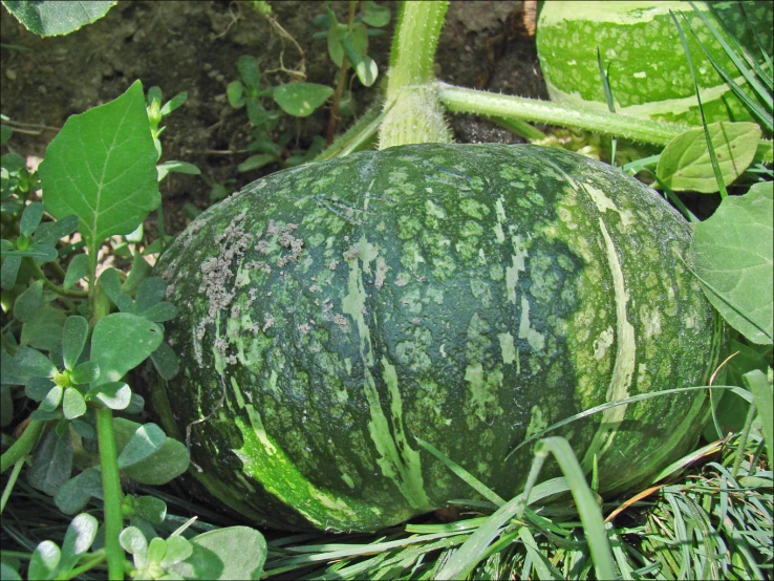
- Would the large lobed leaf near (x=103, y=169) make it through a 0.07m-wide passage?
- Yes
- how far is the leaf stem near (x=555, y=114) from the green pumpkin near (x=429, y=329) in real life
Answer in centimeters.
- 16.2cm
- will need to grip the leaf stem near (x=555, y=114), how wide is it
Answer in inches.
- 0.3in
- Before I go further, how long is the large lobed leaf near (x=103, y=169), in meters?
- 0.059m
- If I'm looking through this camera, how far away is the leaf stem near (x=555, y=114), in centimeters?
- 50.4cm
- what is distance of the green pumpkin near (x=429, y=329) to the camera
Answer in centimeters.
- 38.4cm
